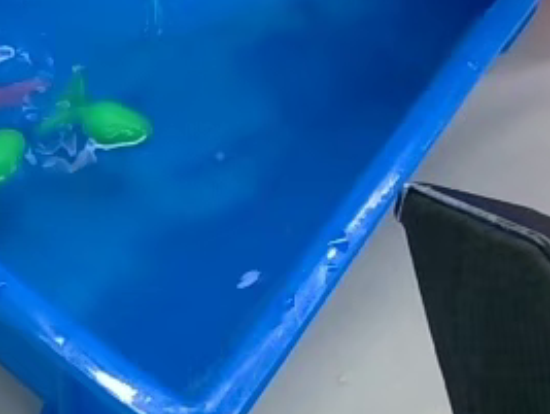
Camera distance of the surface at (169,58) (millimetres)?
299 millimetres
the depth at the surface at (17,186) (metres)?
0.25 metres
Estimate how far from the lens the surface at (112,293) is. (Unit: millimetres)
239 millimetres
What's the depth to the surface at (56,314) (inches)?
7 inches
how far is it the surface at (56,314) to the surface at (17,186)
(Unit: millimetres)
95 millimetres
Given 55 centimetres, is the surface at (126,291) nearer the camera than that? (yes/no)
Yes
